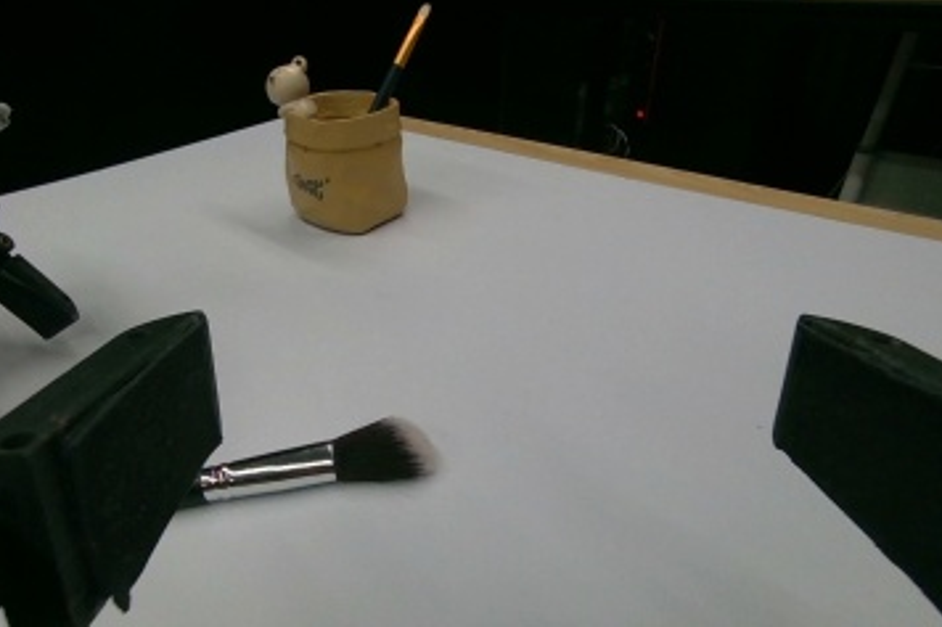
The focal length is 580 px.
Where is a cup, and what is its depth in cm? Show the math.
Location: (345, 170)
Endpoints: (286, 165), (399, 160)
Apparent size = √((399 − 286)² + (165 − 160)²) = 113 px
True size ≈ 7.5 cm
Depth = focal length × true size ÷ apparent size = 580 × 7.5 ÷ 113 = 38.5 cm
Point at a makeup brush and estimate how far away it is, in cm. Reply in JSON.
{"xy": [379, 453], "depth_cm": 20.4}
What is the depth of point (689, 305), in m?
0.29
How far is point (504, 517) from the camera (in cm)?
19.2
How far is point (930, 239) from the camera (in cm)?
34.1
